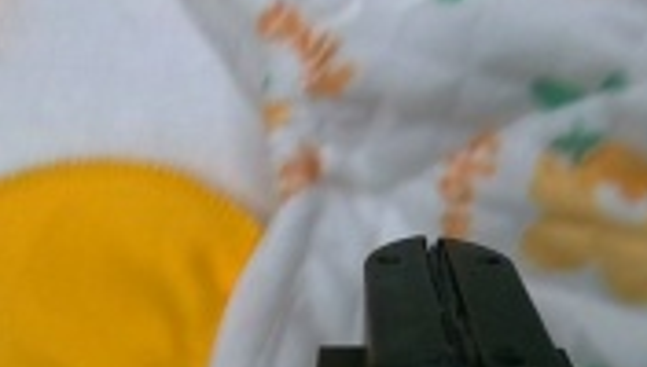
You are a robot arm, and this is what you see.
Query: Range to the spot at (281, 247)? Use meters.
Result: 0.100
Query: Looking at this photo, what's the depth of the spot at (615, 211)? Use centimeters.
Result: 10.0
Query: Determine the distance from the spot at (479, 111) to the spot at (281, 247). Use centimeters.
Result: 3.4
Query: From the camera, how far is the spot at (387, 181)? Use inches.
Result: 4.3
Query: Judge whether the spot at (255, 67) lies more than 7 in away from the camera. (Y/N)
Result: N.
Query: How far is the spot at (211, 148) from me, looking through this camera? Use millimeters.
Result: 114
